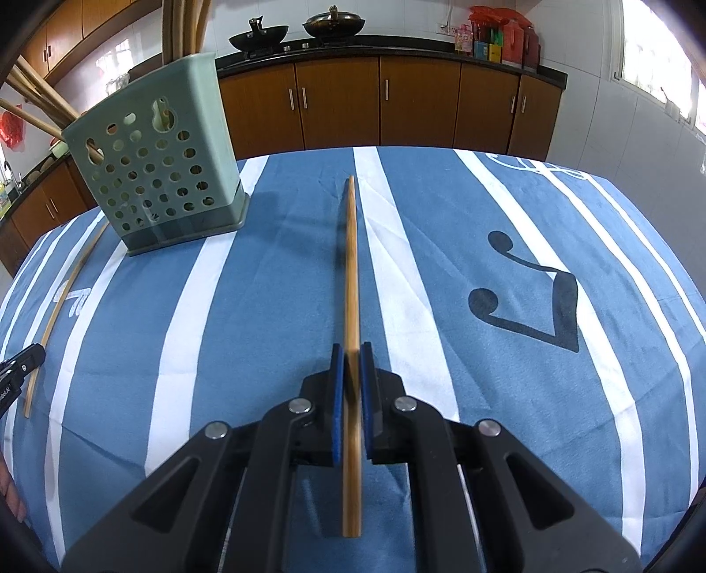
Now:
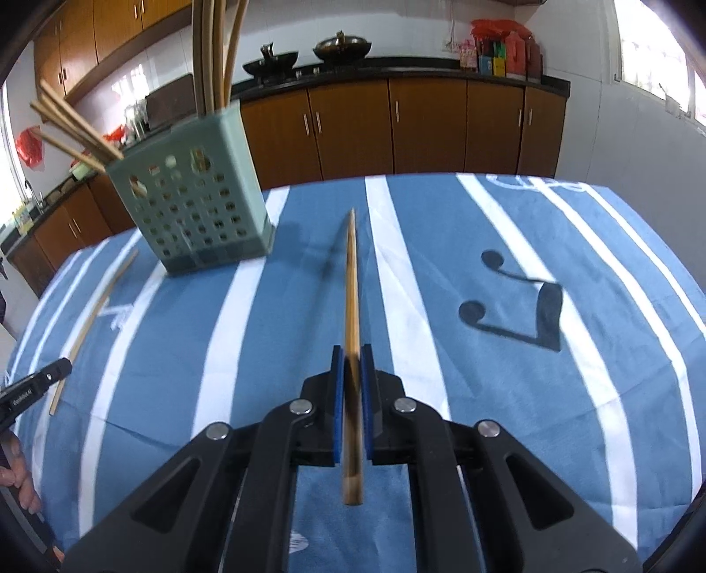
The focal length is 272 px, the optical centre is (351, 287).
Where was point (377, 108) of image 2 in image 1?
[366, 86]
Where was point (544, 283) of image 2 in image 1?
[557, 272]
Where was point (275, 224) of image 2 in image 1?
[249, 193]
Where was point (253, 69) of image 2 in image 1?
[240, 43]
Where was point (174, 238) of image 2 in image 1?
[134, 209]
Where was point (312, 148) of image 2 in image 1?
[296, 124]
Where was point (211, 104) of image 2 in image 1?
[179, 53]
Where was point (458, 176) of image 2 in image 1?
[456, 152]
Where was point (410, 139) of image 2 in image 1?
[398, 118]
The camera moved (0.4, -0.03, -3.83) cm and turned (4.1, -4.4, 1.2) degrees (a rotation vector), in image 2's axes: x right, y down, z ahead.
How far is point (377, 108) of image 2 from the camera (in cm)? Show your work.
Same point in image 1: (366, 86)
Lens distortion: too large to triangulate
Depth ≈ 108.5 cm
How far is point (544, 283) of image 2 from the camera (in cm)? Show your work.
Same point in image 1: (557, 272)
Lens distortion: too large to triangulate
Depth ≈ 19.0 cm
